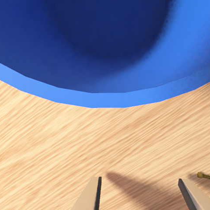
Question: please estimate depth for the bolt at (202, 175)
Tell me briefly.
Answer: About 0.158 m.

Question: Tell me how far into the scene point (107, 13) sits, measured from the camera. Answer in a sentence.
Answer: Point (107, 13) sits about 0.122 m away.

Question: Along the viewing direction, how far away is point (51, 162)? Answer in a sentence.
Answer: It's roughly 0.164 m from the lens.

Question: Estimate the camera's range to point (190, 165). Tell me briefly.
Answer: 0.160 m, roughly.

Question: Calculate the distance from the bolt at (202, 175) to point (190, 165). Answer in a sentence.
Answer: I get 0.012 m.

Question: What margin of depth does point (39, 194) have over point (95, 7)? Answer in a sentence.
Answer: It's 0.054 m deeper.

